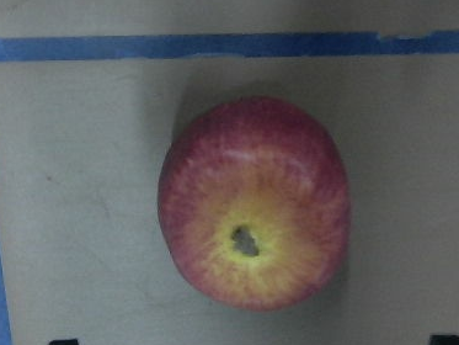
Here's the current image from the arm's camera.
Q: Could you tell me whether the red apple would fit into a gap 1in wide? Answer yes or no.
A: No
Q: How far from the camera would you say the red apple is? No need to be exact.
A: 8in from the camera.
